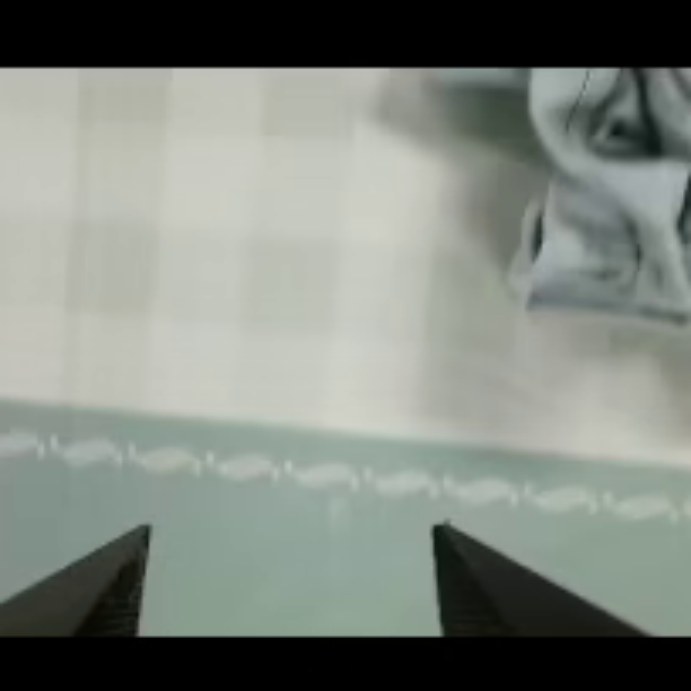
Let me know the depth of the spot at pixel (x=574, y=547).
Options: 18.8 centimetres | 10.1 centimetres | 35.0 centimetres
35.0 centimetres
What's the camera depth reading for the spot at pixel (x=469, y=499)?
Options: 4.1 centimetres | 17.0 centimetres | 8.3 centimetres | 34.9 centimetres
34.9 centimetres
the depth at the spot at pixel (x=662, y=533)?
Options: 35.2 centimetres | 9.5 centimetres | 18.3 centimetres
35.2 centimetres
